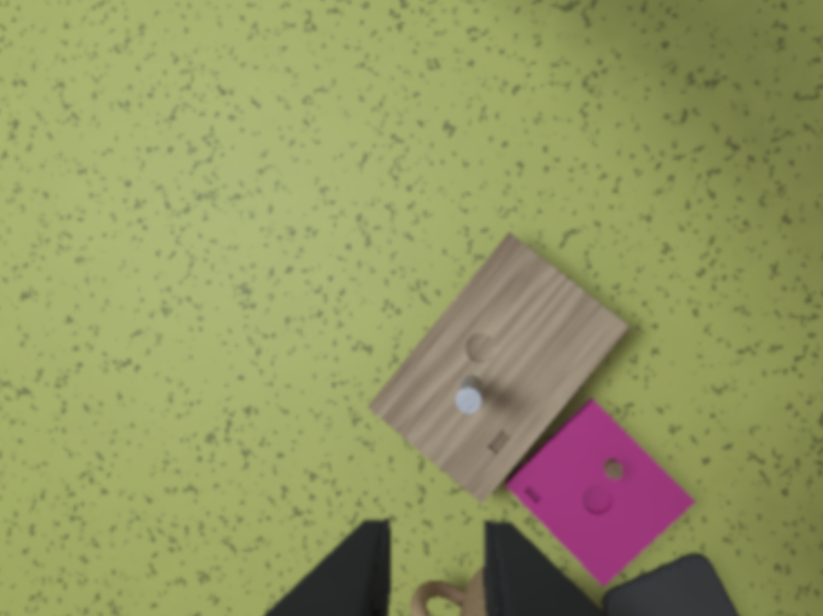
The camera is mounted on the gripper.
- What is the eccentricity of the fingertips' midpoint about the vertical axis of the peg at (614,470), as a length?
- 0.109m
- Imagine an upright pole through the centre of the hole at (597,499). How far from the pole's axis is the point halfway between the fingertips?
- 0.118m
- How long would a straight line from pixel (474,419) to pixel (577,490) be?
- 0.084m
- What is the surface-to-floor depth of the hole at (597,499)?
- 0.007m
